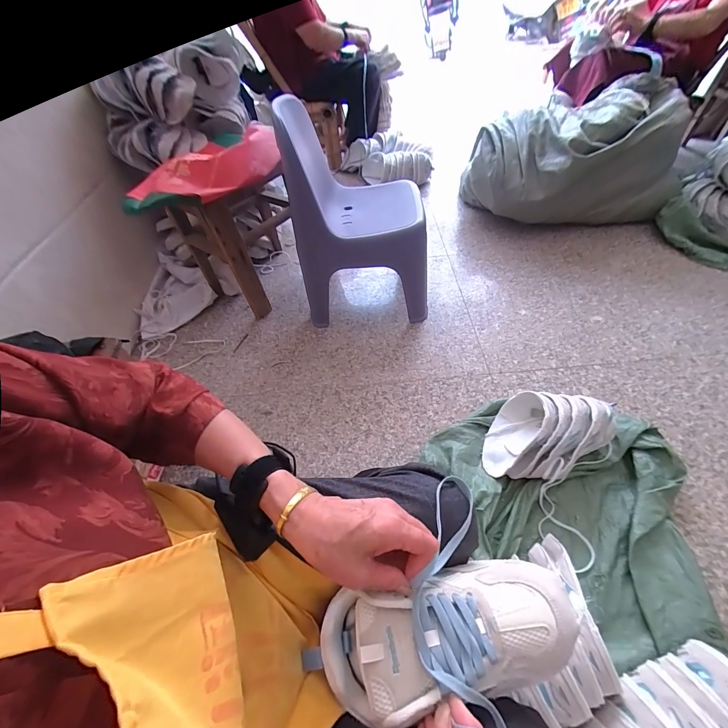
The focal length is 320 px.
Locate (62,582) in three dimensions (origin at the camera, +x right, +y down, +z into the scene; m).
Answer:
(-0.173, 0.125, 0.182)

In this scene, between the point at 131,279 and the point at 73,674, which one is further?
the point at 131,279

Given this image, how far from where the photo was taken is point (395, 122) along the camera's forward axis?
6.221 ft

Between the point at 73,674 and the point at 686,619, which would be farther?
the point at 686,619

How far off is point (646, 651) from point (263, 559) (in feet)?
2.391

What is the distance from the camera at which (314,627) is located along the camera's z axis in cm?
33.7

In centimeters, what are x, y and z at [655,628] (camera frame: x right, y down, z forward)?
(53.5, 48.6, 58.1)

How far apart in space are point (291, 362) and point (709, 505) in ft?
3.598

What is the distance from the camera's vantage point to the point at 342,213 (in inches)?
37.07

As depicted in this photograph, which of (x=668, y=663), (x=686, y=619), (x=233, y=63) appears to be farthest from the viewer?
(x=233, y=63)

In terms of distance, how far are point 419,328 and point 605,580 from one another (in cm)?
77.3

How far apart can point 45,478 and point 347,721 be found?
316mm

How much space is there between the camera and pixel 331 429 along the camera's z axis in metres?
0.883

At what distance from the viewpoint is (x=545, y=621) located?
278 mm

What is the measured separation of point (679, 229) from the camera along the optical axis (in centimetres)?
127.6

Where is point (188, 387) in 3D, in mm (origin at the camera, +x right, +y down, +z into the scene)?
(-187, 25, 336)

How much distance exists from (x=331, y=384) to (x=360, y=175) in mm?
1259

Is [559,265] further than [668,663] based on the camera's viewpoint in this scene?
Yes

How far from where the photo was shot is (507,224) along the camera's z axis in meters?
1.400

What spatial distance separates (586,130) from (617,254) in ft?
1.543

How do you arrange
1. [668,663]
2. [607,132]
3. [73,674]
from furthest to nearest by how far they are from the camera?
[607,132] > [668,663] > [73,674]

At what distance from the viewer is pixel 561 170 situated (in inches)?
45.61

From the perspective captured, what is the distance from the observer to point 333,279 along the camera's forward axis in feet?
3.931
